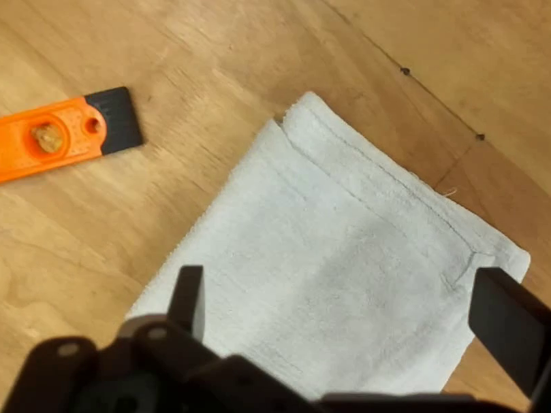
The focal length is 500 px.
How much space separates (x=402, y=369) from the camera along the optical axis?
0.366 meters

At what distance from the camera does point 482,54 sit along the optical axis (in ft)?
1.102

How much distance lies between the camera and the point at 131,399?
4.35 inches

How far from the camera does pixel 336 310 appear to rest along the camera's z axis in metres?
0.358

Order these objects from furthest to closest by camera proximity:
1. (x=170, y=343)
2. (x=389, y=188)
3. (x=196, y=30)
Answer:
(x=389, y=188), (x=196, y=30), (x=170, y=343)

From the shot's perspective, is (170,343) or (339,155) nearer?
(170,343)

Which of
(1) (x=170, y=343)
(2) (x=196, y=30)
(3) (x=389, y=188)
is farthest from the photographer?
(3) (x=389, y=188)

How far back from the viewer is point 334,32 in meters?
0.328

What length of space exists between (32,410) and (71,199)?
27.4cm

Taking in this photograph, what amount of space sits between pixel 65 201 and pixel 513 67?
313mm

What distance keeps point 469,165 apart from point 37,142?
0.290 m

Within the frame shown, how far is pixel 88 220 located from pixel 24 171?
0.053 metres

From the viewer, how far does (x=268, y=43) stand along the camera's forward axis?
12.90 inches

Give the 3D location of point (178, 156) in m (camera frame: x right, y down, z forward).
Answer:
(-0.066, -0.034, 0.338)

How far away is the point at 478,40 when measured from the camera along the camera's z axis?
33.4 centimetres

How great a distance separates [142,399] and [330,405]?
45 millimetres

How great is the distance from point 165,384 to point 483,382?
1.134 ft

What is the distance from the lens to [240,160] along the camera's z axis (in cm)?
34.1

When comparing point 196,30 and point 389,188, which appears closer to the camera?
point 196,30

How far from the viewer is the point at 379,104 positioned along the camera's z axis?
338mm

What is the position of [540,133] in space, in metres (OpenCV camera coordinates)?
(0.177, -0.049, 0.347)

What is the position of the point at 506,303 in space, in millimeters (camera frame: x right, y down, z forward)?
(64, 27, 143)

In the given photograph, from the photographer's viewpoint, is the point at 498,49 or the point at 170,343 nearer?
the point at 170,343
